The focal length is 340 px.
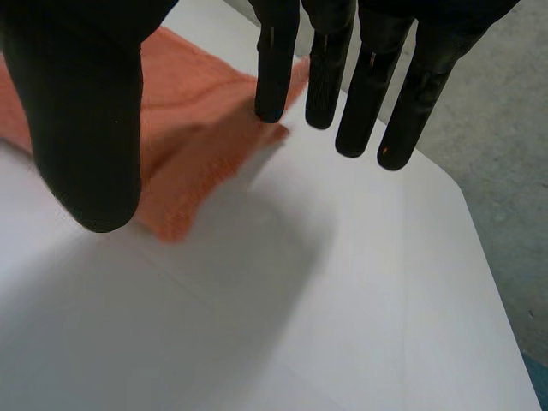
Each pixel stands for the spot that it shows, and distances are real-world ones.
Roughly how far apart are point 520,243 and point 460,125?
0.255 meters

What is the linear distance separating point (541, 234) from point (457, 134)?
24.1cm

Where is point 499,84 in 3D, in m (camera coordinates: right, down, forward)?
(0.358, -0.185, 0.523)

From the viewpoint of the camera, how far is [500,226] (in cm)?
61.6

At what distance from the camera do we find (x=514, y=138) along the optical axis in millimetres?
547

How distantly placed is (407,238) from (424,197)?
13.7cm

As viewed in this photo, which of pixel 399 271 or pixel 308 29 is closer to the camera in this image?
pixel 399 271

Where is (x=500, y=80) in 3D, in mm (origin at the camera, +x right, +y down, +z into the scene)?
(357, -191, 520)

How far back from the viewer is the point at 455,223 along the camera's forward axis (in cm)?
42.5

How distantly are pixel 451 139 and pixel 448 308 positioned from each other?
1.342 feet

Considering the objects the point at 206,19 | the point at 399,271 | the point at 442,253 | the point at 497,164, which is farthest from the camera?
the point at 497,164

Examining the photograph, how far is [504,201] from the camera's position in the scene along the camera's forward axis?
0.595 m

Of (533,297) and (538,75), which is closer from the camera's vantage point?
(538,75)

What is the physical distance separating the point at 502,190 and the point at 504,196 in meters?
0.013

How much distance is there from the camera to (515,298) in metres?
0.667

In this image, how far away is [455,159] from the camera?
0.593 m

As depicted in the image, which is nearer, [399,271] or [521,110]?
[399,271]

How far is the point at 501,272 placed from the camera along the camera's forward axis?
654 millimetres

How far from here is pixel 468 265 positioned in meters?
0.353

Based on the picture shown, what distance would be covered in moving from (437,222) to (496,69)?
30.6cm

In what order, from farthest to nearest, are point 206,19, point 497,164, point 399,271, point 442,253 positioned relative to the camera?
point 497,164 > point 206,19 > point 442,253 > point 399,271

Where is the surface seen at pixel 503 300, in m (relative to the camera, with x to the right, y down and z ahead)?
(0.472, 0.198, 0.677)

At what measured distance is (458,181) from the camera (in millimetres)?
606
